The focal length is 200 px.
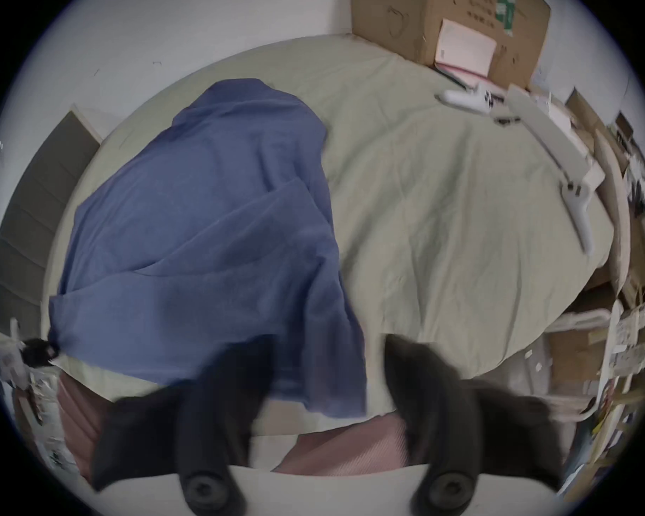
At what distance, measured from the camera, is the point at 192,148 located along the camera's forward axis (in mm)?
243

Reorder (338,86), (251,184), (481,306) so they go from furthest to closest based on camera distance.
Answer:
(338,86), (251,184), (481,306)

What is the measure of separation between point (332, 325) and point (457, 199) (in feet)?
0.574

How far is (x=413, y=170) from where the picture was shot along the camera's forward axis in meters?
0.184

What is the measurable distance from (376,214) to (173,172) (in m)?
0.293

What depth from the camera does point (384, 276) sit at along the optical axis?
0.150 m

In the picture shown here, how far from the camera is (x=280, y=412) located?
0.465ft

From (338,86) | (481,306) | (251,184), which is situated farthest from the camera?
(338,86)

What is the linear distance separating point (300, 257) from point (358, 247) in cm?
6.5

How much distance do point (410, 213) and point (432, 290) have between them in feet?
0.231

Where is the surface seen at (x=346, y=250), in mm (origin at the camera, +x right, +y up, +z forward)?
(19, 6, 163)

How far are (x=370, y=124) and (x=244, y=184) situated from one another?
177 millimetres

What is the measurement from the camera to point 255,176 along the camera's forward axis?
0.231 meters

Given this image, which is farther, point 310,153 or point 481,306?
point 310,153

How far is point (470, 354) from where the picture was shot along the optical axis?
0.414 feet

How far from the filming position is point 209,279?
0.196 metres

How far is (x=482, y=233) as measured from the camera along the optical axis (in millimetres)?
154

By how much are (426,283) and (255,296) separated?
158 mm

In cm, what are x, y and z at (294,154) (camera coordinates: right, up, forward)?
(-3.3, 12.1, 21.4)

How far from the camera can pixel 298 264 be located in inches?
7.82

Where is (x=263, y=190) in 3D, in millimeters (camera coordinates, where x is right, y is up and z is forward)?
(-71, 81, 224)

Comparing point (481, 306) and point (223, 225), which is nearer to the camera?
point (481, 306)

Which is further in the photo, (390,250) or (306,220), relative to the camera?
(306,220)
